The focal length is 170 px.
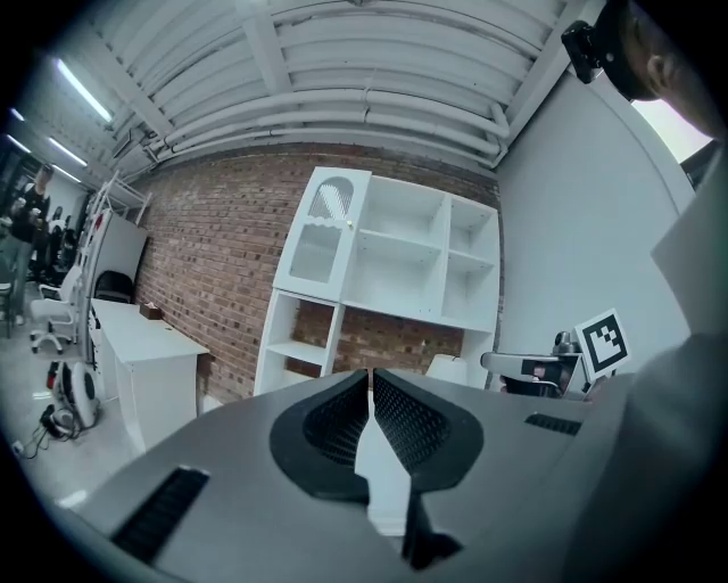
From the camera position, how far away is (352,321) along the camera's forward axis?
96.6 centimetres

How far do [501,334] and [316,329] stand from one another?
1203 millimetres

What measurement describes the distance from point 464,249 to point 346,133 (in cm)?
135.2

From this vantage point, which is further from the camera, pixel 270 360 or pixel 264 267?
pixel 264 267

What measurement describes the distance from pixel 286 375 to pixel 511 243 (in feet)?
5.653

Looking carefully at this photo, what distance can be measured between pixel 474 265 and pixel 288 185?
53.82 inches

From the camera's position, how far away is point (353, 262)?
2.619 ft

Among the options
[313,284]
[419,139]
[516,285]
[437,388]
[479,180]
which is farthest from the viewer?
[479,180]

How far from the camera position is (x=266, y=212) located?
1.077 meters

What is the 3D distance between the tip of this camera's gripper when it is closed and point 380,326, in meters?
0.871

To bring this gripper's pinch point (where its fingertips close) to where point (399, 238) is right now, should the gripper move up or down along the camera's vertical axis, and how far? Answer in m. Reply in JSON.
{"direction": "up", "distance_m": 0.277}

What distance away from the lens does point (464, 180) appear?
1.141 m

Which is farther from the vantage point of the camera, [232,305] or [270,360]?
[232,305]

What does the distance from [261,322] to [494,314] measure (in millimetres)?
1286

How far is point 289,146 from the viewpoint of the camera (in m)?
1.193

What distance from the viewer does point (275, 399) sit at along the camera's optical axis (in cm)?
6.8

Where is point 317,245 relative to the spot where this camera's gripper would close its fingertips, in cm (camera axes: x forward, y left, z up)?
(59.4, 21.4, 24.2)

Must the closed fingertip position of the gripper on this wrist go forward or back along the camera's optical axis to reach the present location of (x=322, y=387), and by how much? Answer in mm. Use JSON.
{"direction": "back", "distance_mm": 29}

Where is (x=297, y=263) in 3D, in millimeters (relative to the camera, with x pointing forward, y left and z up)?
(693, 292, 110)

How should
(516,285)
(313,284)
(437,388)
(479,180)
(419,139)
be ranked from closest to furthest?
(437,388)
(313,284)
(516,285)
(419,139)
(479,180)

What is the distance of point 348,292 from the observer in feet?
2.772

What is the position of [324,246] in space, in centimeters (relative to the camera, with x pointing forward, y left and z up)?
(70.2, 17.5, 18.2)

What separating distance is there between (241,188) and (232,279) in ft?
2.592

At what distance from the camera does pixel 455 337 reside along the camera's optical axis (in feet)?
3.132

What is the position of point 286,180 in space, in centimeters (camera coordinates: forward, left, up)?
(112.2, 61.8, 84.3)

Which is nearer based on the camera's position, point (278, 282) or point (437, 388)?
point (437, 388)

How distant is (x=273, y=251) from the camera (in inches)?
40.68
